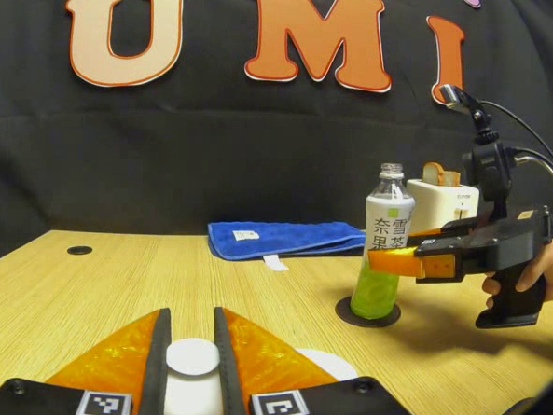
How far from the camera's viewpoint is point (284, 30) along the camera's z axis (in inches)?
22.89

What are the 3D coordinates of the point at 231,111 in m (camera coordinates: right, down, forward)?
(-0.092, -0.243, 0.631)

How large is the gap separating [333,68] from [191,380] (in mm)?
721

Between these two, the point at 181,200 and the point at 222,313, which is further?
the point at 181,200

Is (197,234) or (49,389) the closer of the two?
(49,389)

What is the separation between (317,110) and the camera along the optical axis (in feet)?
2.206

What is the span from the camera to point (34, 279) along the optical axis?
372 millimetres

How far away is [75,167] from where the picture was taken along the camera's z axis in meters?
0.579

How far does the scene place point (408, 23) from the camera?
2.074 ft

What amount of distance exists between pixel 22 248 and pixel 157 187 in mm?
365

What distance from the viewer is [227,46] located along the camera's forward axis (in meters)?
0.575

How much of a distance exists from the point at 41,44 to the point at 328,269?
88.8 cm

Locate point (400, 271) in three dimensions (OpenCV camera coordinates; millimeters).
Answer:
(146, 82, 315)

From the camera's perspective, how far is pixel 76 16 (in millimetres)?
454

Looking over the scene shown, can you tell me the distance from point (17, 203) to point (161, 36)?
598 millimetres

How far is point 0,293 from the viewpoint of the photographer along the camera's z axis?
0.965ft

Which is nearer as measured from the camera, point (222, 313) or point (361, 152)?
point (222, 313)
